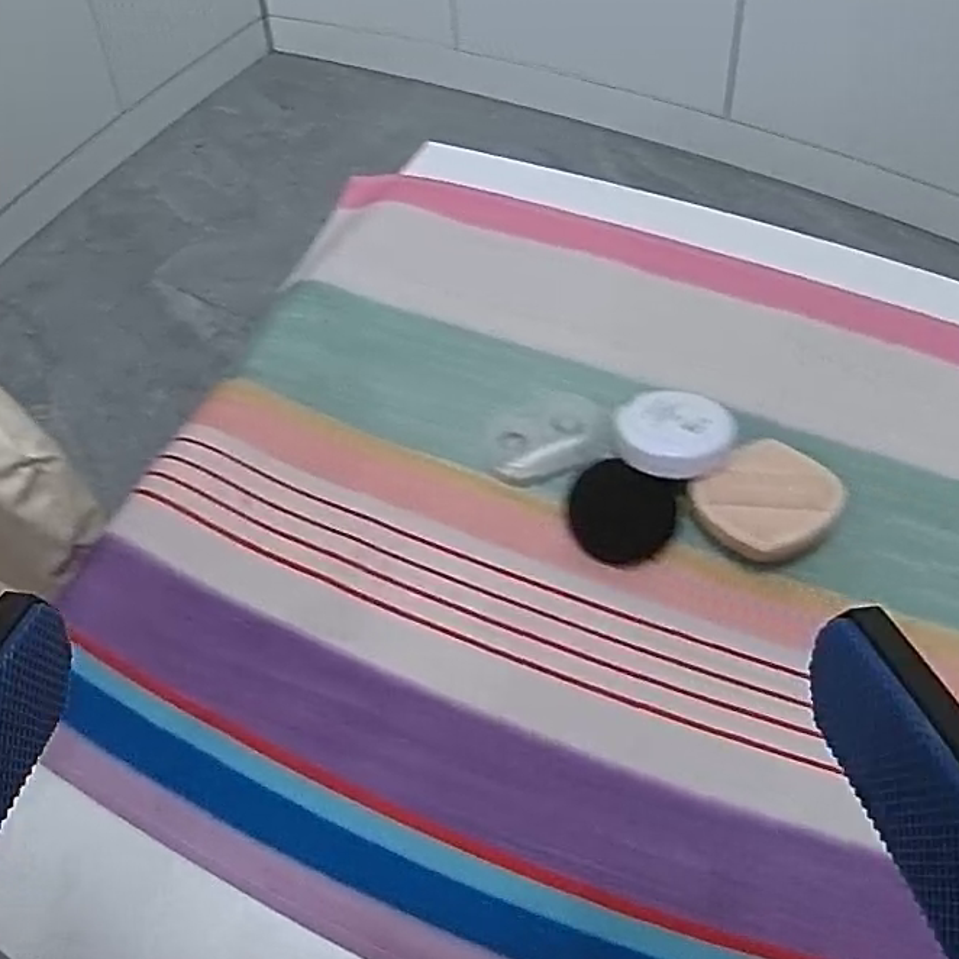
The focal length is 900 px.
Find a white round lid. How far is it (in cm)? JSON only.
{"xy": [667, 435], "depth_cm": 39.5}
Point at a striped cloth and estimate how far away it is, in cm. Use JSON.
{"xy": [555, 788], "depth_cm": 31.4}
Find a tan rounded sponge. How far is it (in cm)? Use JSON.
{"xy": [772, 500], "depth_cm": 37.1}
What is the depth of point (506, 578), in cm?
37.9
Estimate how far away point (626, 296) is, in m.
0.491
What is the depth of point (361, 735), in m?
0.334
